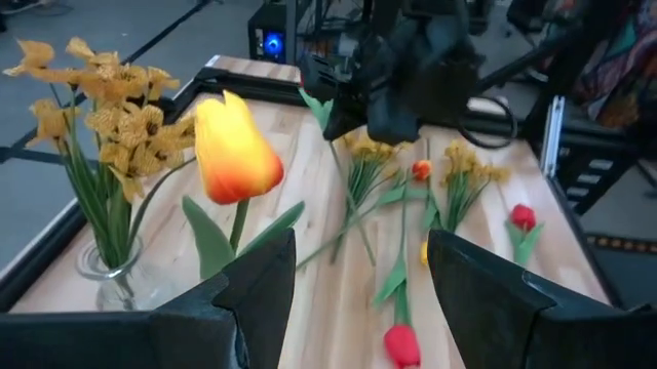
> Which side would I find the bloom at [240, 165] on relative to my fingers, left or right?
left
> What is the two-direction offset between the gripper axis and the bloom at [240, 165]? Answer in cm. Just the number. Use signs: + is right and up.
[-4.5, 2.0]
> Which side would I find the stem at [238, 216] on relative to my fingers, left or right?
left
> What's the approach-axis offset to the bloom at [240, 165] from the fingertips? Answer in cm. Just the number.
2.5
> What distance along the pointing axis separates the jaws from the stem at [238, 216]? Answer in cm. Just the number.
4.2
